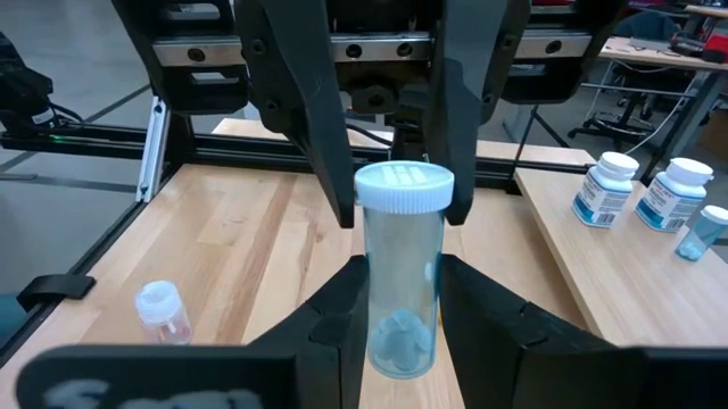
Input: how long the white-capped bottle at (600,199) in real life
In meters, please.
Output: About 0.089m
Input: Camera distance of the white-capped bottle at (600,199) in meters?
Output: About 0.431m
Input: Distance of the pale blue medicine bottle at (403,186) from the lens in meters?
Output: About 0.087m
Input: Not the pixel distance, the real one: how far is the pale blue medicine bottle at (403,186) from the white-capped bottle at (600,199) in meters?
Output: About 0.437m
